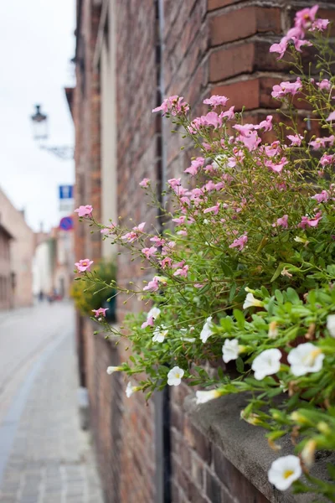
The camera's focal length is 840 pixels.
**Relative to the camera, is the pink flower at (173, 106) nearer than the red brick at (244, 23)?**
yes

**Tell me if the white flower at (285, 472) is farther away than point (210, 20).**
no

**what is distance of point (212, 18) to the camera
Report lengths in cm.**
101.5 cm

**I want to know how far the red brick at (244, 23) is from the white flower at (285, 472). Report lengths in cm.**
57.7 cm

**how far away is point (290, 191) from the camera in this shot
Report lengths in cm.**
79.6 cm

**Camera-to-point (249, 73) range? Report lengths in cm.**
99.1 cm

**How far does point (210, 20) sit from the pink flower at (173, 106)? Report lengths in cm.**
23.8 cm

